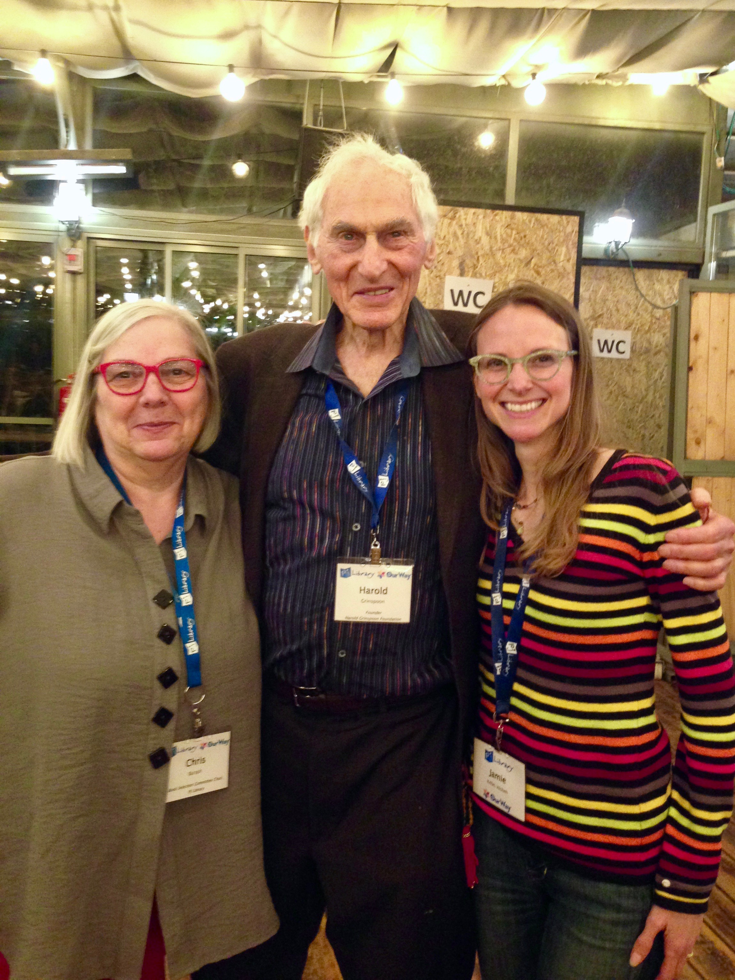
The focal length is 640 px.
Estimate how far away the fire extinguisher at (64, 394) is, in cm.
495.7
